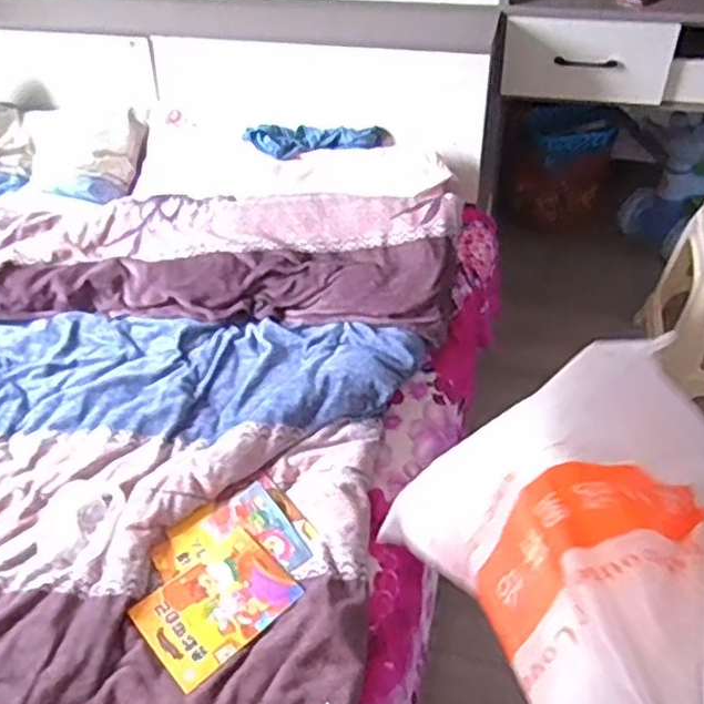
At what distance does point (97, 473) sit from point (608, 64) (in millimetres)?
1294

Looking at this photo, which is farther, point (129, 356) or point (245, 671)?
point (129, 356)

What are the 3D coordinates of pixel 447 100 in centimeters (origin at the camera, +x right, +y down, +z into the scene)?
(19.8, -52.2, 151.8)

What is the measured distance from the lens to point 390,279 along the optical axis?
1.31 meters

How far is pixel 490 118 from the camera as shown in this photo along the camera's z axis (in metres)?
1.58

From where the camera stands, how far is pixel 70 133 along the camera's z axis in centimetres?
166.9

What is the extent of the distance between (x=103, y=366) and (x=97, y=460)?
8.72 inches

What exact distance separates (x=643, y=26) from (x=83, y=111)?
1.23 m

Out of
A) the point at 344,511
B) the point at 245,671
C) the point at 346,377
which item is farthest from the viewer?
the point at 346,377

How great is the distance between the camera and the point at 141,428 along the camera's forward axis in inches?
47.13

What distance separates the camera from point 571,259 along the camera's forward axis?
2.21 metres

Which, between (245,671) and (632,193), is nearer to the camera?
(245,671)

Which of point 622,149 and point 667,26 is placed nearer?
point 667,26

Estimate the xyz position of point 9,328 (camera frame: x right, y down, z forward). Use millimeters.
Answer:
(-644, -44, 1381)

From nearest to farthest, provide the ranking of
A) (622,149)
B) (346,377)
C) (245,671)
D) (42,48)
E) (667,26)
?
(245,671) < (346,377) < (667,26) < (42,48) < (622,149)

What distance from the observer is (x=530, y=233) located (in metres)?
2.14

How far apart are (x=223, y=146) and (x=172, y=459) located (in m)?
0.79

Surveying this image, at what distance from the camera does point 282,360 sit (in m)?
1.28

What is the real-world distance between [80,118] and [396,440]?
108.8 centimetres

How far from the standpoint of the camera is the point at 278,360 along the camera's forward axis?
128.7 centimetres

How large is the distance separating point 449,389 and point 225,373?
401 millimetres

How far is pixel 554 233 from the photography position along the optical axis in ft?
7.05

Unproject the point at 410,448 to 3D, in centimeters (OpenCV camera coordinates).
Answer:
(9.7, 15.9, 119.7)
